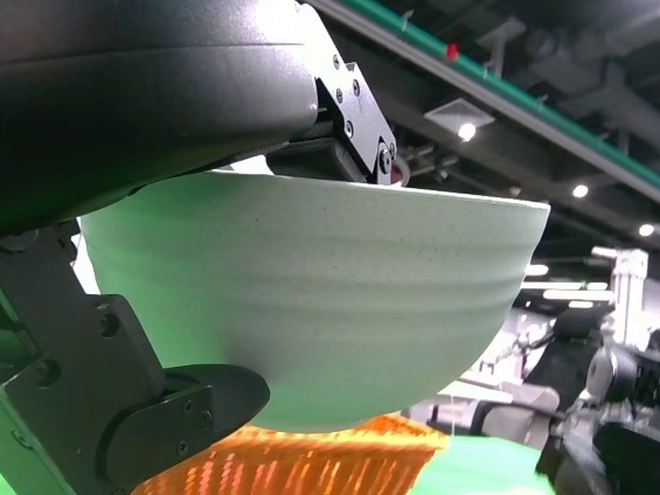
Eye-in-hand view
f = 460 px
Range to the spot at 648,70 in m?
3.82
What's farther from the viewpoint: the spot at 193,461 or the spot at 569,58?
spot at 569,58
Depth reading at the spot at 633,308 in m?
2.43
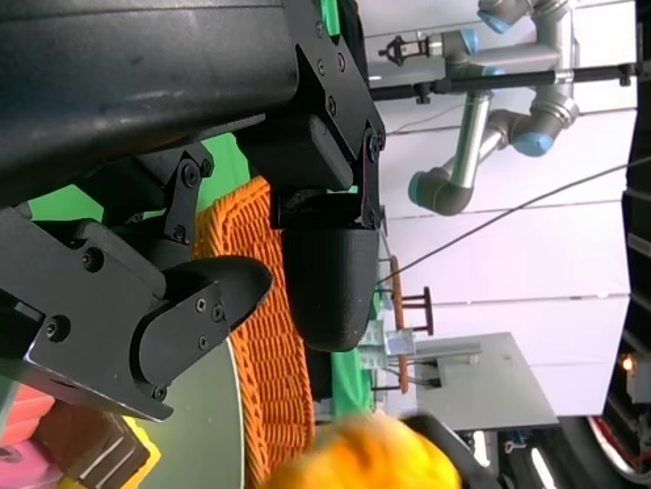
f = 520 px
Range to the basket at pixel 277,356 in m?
0.53
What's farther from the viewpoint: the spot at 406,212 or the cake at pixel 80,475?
spot at 406,212
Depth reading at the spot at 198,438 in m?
0.31
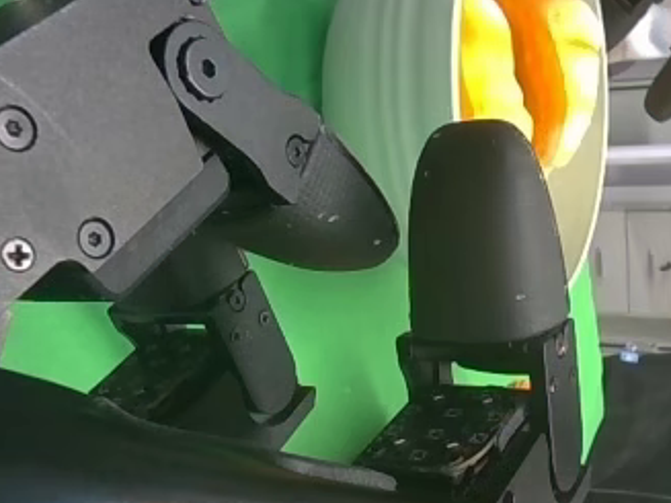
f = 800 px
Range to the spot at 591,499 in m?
1.11
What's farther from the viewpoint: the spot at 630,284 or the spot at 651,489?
spot at 630,284
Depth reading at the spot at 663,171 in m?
2.08
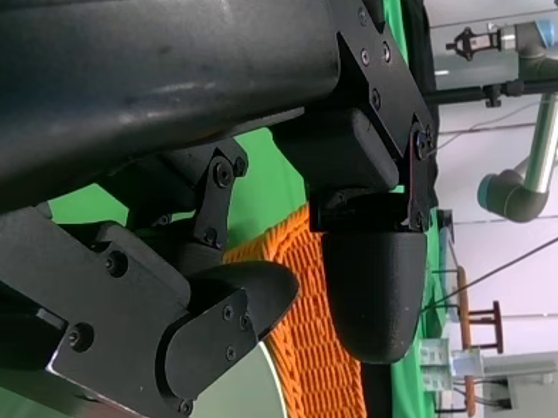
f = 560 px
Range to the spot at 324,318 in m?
0.52
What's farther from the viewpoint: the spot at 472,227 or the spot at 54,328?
spot at 472,227
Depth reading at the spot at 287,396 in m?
0.34
